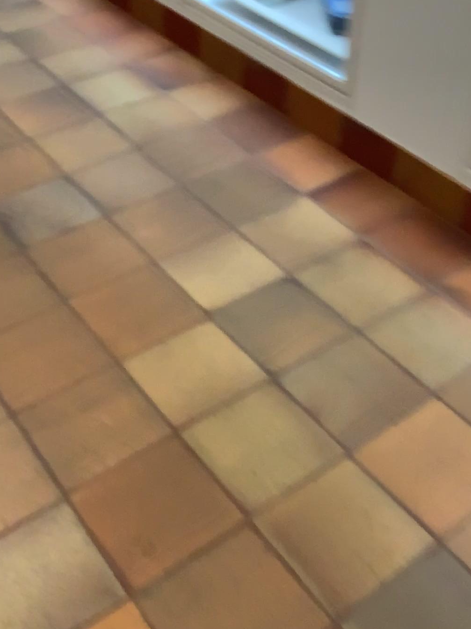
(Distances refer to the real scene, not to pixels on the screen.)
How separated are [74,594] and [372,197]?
4.47 feet

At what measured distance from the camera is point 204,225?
2.06 metres

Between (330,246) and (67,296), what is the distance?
692 mm

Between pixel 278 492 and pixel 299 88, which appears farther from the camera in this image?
pixel 299 88

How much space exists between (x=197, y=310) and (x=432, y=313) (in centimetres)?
56

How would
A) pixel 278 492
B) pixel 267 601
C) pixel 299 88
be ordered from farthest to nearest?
pixel 299 88, pixel 278 492, pixel 267 601

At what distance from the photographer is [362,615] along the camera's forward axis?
4.18 feet

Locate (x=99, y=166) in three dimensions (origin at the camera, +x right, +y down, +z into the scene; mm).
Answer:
(-411, -446, 2279)

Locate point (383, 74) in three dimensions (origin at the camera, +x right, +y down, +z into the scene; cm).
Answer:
(40, -66, 208)

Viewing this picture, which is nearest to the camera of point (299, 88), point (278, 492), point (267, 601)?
point (267, 601)

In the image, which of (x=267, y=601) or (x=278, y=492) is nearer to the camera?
(x=267, y=601)

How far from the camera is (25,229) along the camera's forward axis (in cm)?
206

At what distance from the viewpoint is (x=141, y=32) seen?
9.74 ft

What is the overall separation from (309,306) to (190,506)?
61cm

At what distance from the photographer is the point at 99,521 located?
141 centimetres

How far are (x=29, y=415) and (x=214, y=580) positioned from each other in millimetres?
544

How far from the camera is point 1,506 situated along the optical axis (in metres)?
1.43

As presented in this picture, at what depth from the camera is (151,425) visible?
5.13ft

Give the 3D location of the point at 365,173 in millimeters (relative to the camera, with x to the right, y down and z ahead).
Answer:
(385, -417, 2239)

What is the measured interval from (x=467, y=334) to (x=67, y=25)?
2.11 metres

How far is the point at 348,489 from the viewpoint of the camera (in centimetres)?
146

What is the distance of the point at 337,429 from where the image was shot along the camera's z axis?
1.56 meters
